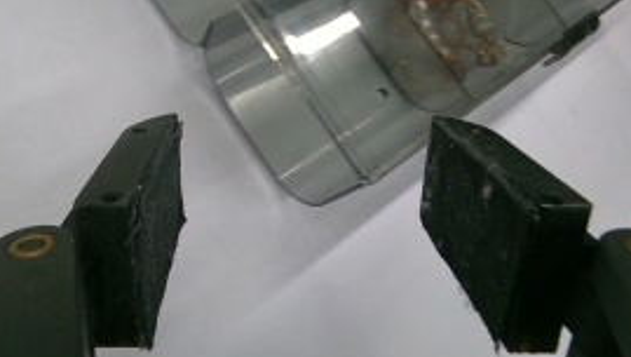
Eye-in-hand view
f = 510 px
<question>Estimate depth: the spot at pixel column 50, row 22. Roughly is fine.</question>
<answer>Roughly 15 cm from the viewpoint.</answer>
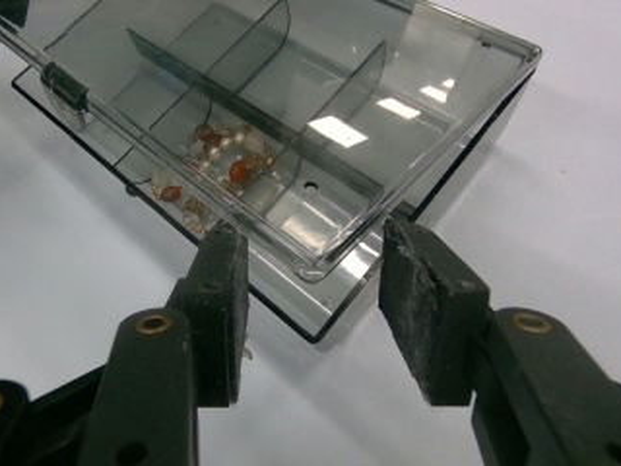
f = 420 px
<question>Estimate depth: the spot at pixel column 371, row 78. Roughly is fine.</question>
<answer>Roughly 20 cm from the viewpoint.</answer>
